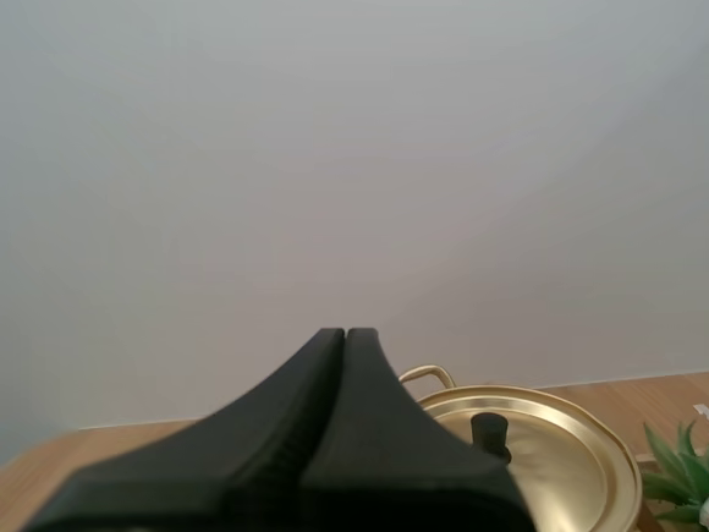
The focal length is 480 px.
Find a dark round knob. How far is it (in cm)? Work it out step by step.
Position in the image: (490, 427)
Endpoints: (473, 438), (506, 436)
Size in the image = √((506 - 473)² + (438 - 436)²) = 33 px
Physical size ≈ 2.0 cm
Depth = focal length · physical size / size in the image = 480 · 2.0 / 33 = 29.1 cm
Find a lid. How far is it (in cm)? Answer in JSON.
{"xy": [577, 476], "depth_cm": 27.9}
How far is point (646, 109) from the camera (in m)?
0.453
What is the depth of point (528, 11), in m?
0.428
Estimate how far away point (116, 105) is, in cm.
43.0
